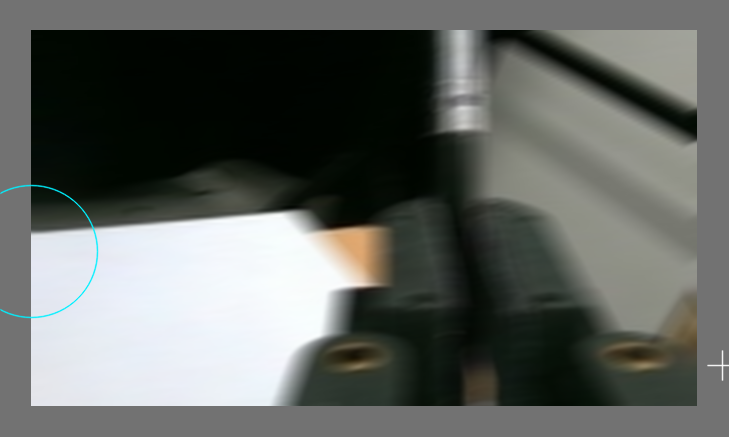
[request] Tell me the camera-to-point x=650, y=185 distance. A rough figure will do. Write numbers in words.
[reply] One hundred thirty-two centimetres.
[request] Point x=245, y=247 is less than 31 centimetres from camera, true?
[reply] Nope.
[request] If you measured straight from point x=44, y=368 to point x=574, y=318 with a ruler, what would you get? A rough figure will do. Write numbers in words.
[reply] Thirty centimetres.
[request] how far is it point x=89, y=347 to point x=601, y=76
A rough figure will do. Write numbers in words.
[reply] Ninety-eight centimetres.
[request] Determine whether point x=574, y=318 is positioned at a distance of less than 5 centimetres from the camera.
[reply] Nope.
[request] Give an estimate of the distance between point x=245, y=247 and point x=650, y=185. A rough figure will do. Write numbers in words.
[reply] One hundred eleven centimetres.
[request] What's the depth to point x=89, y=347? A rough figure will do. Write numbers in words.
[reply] Thirty-three centimetres.
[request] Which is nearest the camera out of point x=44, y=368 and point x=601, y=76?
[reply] Point x=44, y=368.
